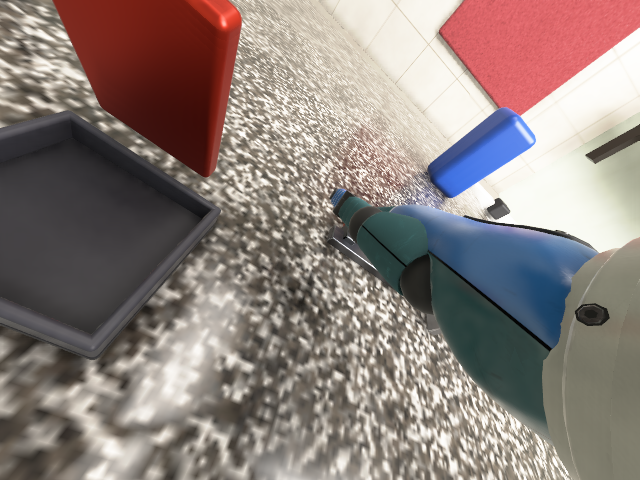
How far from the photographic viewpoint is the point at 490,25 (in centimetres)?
99.5

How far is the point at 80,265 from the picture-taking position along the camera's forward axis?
0.10 m

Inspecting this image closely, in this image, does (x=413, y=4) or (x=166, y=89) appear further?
(x=413, y=4)

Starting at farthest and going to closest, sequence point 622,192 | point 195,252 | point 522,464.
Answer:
point 622,192, point 522,464, point 195,252

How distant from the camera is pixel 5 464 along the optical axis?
73mm

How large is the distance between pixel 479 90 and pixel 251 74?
4.453 ft

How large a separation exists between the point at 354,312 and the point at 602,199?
211.5cm

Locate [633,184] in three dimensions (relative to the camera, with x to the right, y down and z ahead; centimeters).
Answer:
(180.1, -31.9, 132.8)

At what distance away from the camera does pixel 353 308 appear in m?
0.20

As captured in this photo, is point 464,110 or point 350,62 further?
point 464,110

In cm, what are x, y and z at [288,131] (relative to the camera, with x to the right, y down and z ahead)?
(-3.9, -13.5, 28.8)

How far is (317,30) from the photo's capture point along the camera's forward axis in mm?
719

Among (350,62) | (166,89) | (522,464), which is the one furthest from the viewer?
(350,62)

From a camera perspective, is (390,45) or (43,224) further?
(390,45)

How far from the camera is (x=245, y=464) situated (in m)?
0.11

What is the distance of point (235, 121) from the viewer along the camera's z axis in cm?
23.4

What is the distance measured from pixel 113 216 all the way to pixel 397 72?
146.1 cm

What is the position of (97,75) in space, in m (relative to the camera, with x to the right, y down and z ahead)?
(-0.093, -0.069, 0.097)

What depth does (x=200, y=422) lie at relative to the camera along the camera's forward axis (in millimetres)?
105

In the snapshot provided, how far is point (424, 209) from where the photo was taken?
108 mm

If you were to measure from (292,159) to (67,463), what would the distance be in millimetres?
253

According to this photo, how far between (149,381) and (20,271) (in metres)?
0.07

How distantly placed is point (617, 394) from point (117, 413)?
143mm
